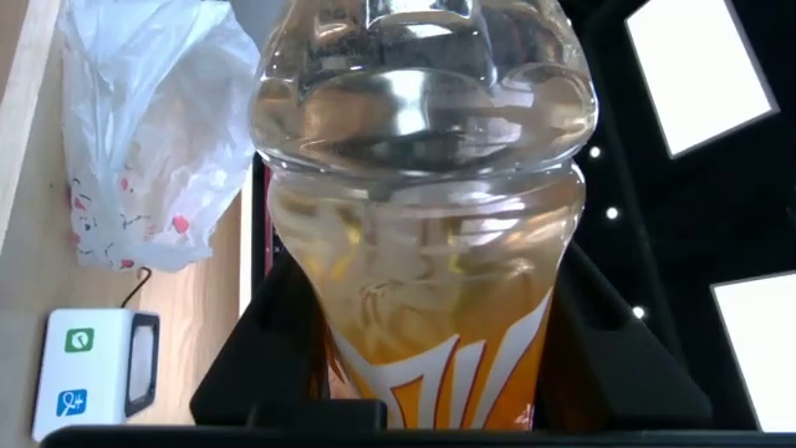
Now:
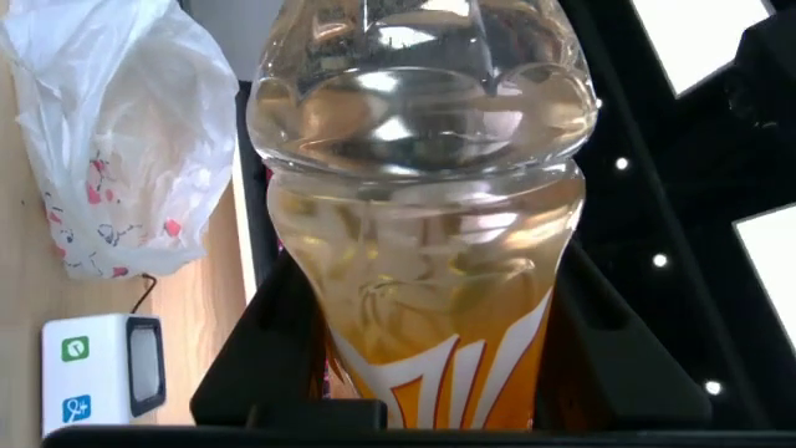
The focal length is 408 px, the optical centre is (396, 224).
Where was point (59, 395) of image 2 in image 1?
[56, 387]
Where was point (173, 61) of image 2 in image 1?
[210, 62]
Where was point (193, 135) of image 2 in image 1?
[216, 135]
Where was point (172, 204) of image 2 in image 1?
[184, 200]
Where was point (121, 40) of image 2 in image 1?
[178, 42]
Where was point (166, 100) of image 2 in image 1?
[194, 97]
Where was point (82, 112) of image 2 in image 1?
[130, 107]
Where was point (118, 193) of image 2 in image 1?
[132, 182]
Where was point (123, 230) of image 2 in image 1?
[131, 220]
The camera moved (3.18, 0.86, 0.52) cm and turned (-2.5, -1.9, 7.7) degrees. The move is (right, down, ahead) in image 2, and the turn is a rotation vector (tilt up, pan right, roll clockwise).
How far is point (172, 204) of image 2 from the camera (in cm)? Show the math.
Same point in image 1: (184, 200)
Lens distortion: small
With the camera's turn undone = (184, 200) rotated by (2.5, 1.9, -7.7) degrees = (198, 210)
Shift in x = 198 - 172 = 26 px
Pixels from centre = 198 - 396 = -198 px
Depth = (focal length * move right - pixels from centre * move ahead) / shift = (408 * 3.18 - (-198) * 0.52) / 26 = (1297.44 - (-102.96)) / 26 = 1400.4 / 26 = 53.9 cm
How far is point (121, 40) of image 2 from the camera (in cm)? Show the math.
Same point in image 1: (178, 42)
Lens distortion: small
With the camera's turn undone = (178, 42) rotated by (2.5, 1.9, -7.7) degrees = (168, 54)
Shift in x = 168 - 121 = 47 px
Pixels from centre = 168 - 396 = -228 px
Depth = (focal length * move right - pixels from centre * move ahead) / shift = (408 * 3.18 - (-228) * 0.52) / 47 = (1297.44 - (-118.56)) / 47 = 1416 / 47 = 30.1 cm
